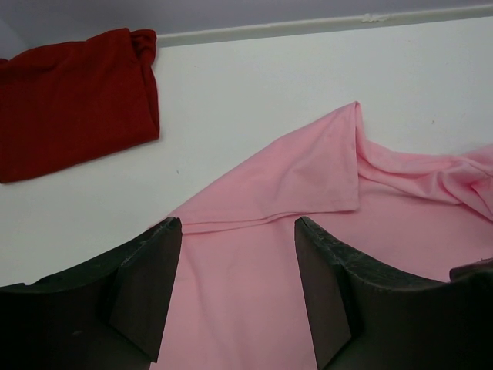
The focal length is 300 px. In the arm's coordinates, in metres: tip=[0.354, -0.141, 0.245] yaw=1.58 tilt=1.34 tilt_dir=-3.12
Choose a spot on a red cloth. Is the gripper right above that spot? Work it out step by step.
Red cloth: pixel (79, 100)
Spot straight below the gripper: (258, 287)
Error right in the picture ≈ -0.261 m
Error up in the picture ≈ 0.267 m
Picture right, in the arm's axes = (cos(yaw), sin(yaw)) = (cos(1.58), sin(1.58)) = (-0.009, 1.000)
Picture up, in the arm's axes = (-sin(yaw), cos(yaw)) = (-1.000, -0.009)
Move = error right × picture right + error up × picture up = -0.261 × (-0.009, 1.000) + 0.267 × (-1.000, -0.009) = (-0.265, -0.263) m
New position = tip + move = (0.354, -0.141) + (-0.265, -0.263) = (0.089, -0.404) m
Distance to move = √((-0.265)² + (-0.263)²) = 0.373 m
Lined up (within 0.02 m)? 0.373 ≥ 0.02, so no
